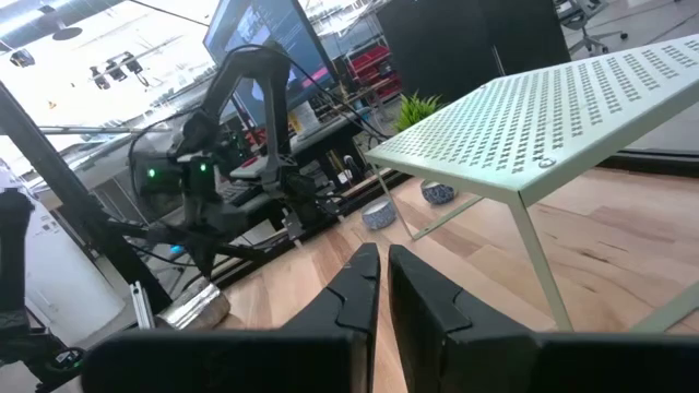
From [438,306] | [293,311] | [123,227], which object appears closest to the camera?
[438,306]

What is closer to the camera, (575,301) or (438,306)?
(438,306)

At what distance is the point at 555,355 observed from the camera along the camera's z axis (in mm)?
34

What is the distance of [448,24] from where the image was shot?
4119mm

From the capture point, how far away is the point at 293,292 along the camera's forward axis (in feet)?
1.89

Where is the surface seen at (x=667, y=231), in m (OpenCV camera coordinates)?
(0.292, 0.030, 0.322)

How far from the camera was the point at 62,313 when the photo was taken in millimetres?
3875

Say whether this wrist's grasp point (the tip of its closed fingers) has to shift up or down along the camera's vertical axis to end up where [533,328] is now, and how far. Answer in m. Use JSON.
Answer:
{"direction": "down", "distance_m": 0.092}

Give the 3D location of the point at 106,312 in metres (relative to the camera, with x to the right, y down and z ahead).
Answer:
(-2.855, 1.341, 4.137)

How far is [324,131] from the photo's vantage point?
4.095 feet

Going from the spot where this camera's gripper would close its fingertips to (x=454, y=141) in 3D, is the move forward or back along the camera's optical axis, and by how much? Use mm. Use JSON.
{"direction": "forward", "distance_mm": 235}

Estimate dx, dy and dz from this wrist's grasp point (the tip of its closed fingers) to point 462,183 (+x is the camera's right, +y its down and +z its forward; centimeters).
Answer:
(7.2, -2.9, 14.9)

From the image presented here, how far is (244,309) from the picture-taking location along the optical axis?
607 mm

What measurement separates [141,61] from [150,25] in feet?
1.35

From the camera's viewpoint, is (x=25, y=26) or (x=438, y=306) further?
(x=25, y=26)

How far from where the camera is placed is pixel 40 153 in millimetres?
632

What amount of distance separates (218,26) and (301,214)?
3.235ft

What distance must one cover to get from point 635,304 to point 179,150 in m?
0.64

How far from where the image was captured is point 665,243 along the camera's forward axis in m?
0.31

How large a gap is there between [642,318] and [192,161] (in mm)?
612

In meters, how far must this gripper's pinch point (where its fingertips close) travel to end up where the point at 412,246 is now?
0.43

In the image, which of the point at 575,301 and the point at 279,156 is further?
the point at 279,156

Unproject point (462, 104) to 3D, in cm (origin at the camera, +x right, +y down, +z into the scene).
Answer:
(15.2, -12.7, 47.7)

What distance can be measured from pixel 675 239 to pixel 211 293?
625 mm

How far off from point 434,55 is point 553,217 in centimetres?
446.4

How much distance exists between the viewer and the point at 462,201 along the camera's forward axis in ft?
1.89

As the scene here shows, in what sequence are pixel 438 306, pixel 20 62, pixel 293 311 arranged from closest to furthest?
1. pixel 438 306
2. pixel 293 311
3. pixel 20 62
